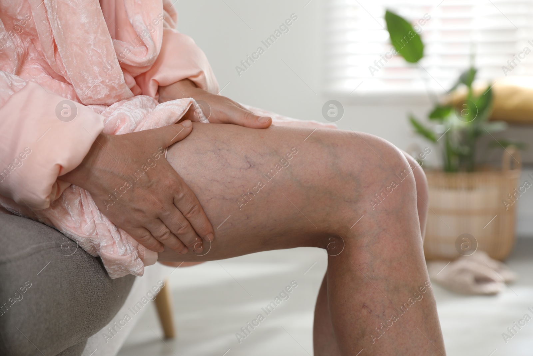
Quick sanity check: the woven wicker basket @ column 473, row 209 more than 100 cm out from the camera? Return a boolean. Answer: True
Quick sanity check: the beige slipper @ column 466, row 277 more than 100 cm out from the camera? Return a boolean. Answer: True
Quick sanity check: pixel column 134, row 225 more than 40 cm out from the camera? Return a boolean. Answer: True
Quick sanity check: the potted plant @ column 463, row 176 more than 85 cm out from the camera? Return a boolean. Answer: True
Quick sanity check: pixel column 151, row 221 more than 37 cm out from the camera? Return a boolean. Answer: True
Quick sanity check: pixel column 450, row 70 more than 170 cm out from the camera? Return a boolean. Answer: True
